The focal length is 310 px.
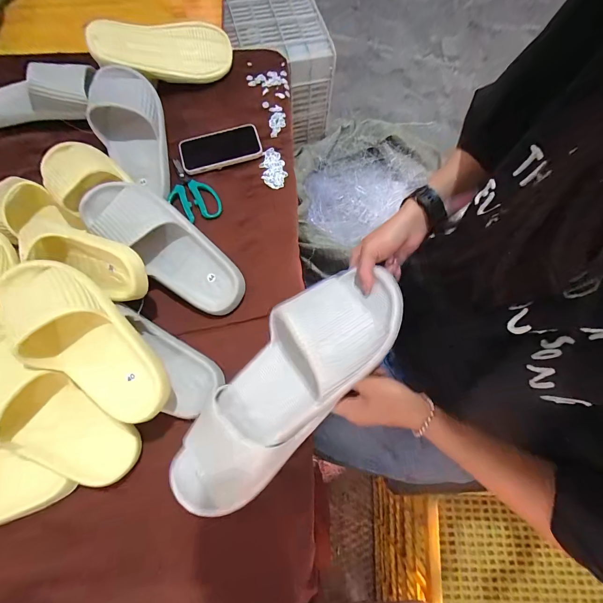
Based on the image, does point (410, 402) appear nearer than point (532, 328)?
No

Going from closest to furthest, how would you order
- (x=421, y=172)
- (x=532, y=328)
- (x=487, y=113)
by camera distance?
(x=532, y=328), (x=487, y=113), (x=421, y=172)

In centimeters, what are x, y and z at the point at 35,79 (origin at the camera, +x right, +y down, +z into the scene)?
(-44.8, -37.4, 51.8)

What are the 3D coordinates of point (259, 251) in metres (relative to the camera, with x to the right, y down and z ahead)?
(-0.075, -0.089, 0.544)

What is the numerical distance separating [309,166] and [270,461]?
859 mm

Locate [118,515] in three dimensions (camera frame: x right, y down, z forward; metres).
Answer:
(-0.242, 0.283, 0.406)

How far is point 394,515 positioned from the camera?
27.55 inches

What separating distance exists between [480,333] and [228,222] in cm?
42.7

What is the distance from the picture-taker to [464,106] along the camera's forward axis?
142.0 centimetres

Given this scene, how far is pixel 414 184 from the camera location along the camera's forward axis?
966mm

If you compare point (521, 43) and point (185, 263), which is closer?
point (185, 263)

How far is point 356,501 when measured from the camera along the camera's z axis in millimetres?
882

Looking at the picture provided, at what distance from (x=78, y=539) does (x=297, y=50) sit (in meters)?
1.086

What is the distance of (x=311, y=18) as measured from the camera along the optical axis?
2.732 feet

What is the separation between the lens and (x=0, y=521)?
0.384 meters

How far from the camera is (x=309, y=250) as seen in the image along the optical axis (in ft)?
2.664

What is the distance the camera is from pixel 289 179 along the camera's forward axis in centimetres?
58.0

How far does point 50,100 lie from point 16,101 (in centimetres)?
7.8

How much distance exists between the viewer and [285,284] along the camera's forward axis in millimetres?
553

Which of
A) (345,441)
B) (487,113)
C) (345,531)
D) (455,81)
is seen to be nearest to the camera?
(487,113)

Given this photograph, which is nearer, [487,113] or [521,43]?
[487,113]

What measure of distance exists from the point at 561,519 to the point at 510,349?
0.165 m

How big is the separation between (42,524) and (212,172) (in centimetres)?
58.1
